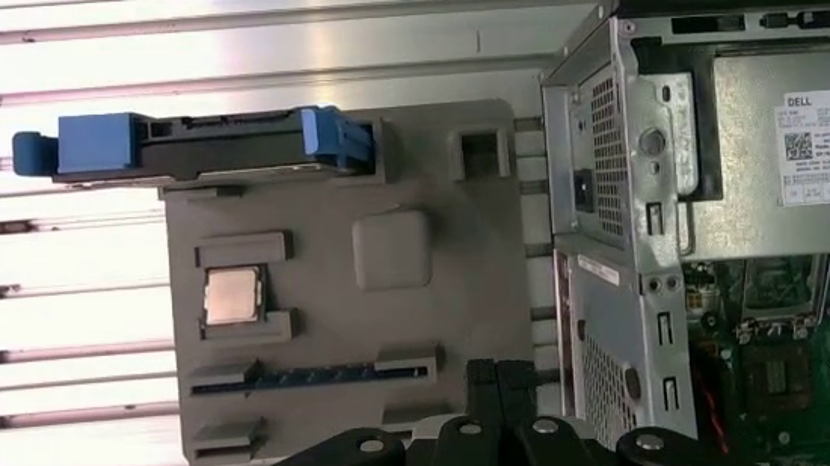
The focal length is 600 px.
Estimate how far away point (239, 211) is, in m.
0.366
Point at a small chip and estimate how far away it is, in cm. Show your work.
Pixel: (231, 293)
Edges: (204, 296), (261, 296)
Size in the image = 261 - 204 = 57 px
Real size ≈ 3.4 cm
Distance = focal length × real size / size in the image = 600 × 3.4 / 57 = 35.8 cm
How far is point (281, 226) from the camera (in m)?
0.366
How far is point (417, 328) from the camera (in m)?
0.368
